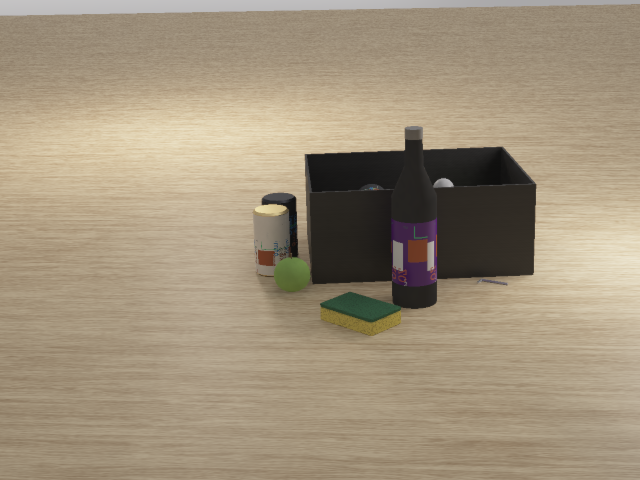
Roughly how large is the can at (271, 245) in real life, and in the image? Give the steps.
True size ≈ 13.0 cm
Edge pixels: (270, 205), (273, 276)
Size in the image = sqrt((273 - 270)^2 + (276 - 205)^2) = 71 px
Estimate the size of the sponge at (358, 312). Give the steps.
True size ≈ 12.9 cm
Edge pixels: (322, 302), (397, 324)
Size in the image = sqrt((397 - 322)^2 + (324 - 302)^2) = 78 px
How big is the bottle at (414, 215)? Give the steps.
True size ≈ 30.6 cm
Edge pixels: (414, 126), (414, 308)
Size in the image = 308 - 126 = 182 px
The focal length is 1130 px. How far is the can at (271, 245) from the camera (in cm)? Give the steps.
Depth = focal length * true size / size in the image = 1130 * 13.0 / 71 = 206.9 cm
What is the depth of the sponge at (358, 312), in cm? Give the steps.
Depth = focal length * true size / size in the image = 1130 * 12.9 / 78 = 186.9 cm
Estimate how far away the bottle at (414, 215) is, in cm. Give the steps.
Depth = focal length * true size / size in the image = 1130 * 30.6 / 182 = 190.0 cm
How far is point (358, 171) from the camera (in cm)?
227.3
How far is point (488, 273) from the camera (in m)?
2.035
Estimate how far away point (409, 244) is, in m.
1.863
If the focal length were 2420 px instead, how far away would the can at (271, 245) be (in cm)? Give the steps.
Depth = focal length * true size / size in the image = 2420 * 13.0 / 71 = 443.1 cm
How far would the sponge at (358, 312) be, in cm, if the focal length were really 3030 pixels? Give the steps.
Depth = focal length * true size / size in the image = 3030 * 12.9 / 78 = 501.1 cm
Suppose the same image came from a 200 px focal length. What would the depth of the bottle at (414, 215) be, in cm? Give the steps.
Depth = focal length * true size / size in the image = 200 * 30.6 / 182 = 33.6 cm
